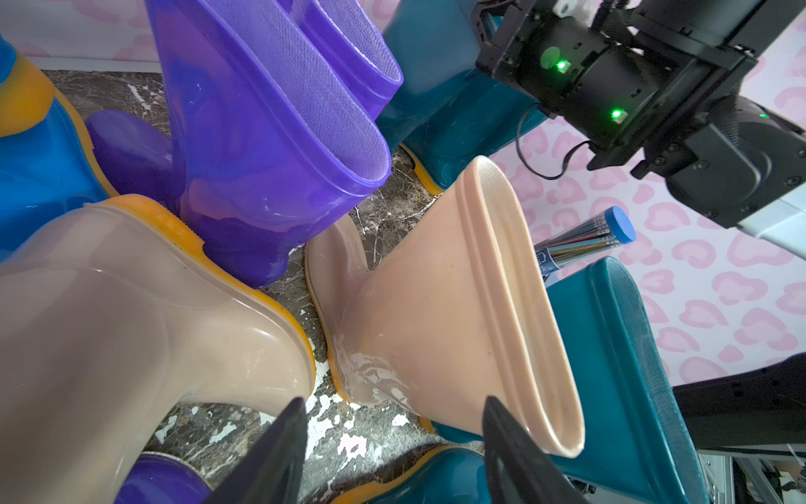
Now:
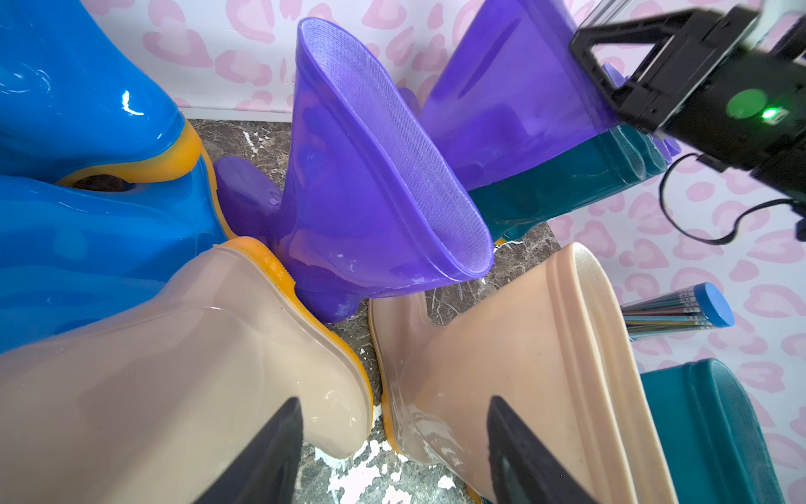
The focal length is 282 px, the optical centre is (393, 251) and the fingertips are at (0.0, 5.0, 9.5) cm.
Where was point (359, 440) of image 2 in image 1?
[304, 397]
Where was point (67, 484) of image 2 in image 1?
out of view
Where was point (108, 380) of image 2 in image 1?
out of view
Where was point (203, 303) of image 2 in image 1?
[75, 262]
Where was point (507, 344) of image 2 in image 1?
[425, 265]
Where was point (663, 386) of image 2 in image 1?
[570, 285]
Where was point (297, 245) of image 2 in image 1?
[196, 196]
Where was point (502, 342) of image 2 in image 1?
[422, 266]
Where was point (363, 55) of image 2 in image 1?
out of view
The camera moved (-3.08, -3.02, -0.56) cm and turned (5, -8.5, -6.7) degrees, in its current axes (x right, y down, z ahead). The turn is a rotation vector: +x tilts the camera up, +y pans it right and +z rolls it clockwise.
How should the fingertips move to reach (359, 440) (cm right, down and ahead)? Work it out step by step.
In image 1: (304, 397)
Lens distortion: small
With the camera's turn undone = (304, 397) rotated by (-5, 8.5, 6.7) degrees = (327, 414)
Shift in x = 327 - 359 = -32 px
Pixels from centre = 327 - 393 = -66 px
Depth = (focal length * move right - pixels from centre * move ahead) / shift = (282 * (-3.08) - (-66) * (-0.56)) / (-32) = (-868.56 - 36.96) / (-32) = -905.52 / (-32) = 28.3 cm
Right of the camera: about -3.5 cm
Down from the camera: about 17.8 cm
Offset = (right, down, depth) - fingertips = (-3.5, 17.8, 28.3) - (0.0, 5.0, 9.5) = (-3.5, 12.8, 18.8) cm
Between the fingers? no
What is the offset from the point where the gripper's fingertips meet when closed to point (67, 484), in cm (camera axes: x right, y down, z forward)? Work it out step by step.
In image 1: out of view, so can't triangulate
Depth by eye: about 10.1 cm
Right of the camera: about -11.8 cm
Down from the camera: about 7.9 cm
Offset = (right, down, depth) - fingertips = (-11.8, 7.9, 10.1) - (0.0, 5.0, 9.5) = (-11.8, 2.9, 0.6) cm
Between the fingers? no
